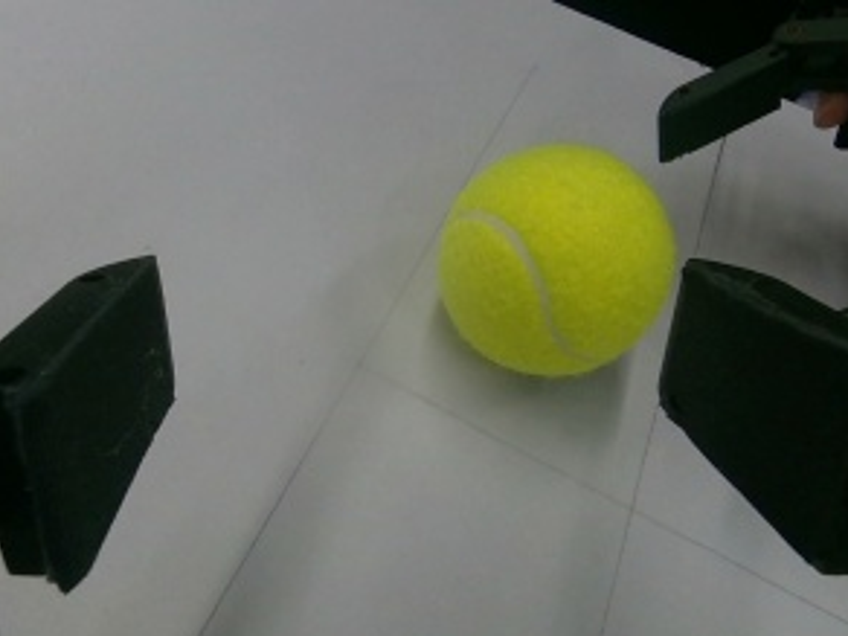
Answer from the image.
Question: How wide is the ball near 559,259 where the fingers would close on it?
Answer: Roughly 6 cm.

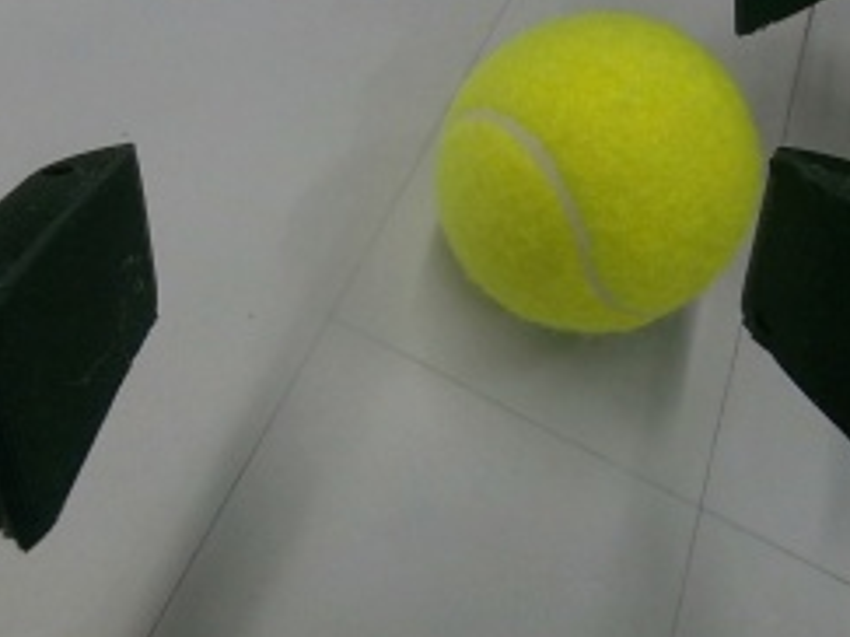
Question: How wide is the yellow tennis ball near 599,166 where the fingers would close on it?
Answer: Roughly 6 cm.

